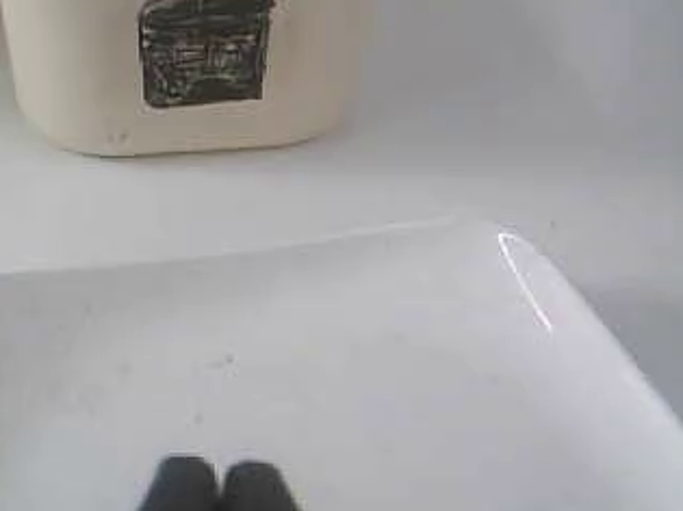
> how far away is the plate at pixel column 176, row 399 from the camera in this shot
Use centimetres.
36.2 cm.
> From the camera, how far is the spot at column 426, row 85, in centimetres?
56.7 cm.
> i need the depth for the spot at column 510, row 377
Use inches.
15.1 in.
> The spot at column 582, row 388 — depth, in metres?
0.380 m.
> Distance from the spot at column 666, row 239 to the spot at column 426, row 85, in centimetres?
16.0 cm.
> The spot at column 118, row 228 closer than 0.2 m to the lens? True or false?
False.
